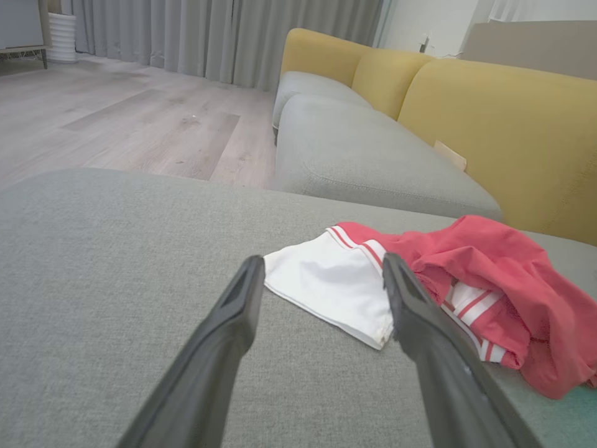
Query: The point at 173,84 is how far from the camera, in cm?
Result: That's 281.4 cm.
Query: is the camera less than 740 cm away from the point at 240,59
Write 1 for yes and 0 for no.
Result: 1
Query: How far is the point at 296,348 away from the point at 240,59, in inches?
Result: roughly 148.7 in
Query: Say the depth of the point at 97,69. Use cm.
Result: It's roughly 274.4 cm from the lens.
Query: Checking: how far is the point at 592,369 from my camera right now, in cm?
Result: Its depth is about 21.2 cm.
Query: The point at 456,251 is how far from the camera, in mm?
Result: The camera is 255 mm from the point at 456,251.
